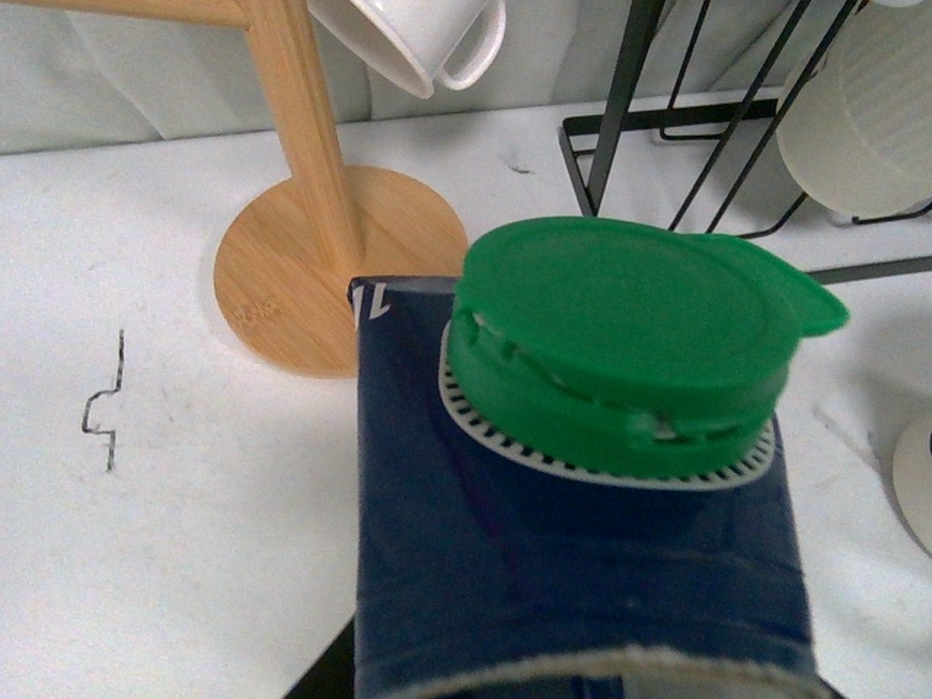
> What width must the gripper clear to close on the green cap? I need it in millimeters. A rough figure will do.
36 mm
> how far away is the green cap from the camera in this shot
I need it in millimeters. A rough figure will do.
60 mm
